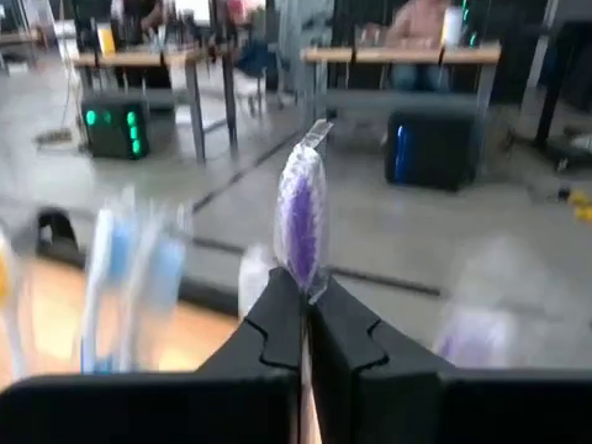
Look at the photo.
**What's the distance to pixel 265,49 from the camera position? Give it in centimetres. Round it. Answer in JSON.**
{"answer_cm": 454}

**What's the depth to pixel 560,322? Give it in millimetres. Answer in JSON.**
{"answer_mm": 1597}

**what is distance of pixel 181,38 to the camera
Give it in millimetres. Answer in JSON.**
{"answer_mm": 3304}

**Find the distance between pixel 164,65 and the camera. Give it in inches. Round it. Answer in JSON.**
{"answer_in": 119}

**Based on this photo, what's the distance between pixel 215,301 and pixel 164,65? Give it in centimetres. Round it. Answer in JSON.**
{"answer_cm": 310}

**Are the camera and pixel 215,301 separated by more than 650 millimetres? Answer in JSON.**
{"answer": false}

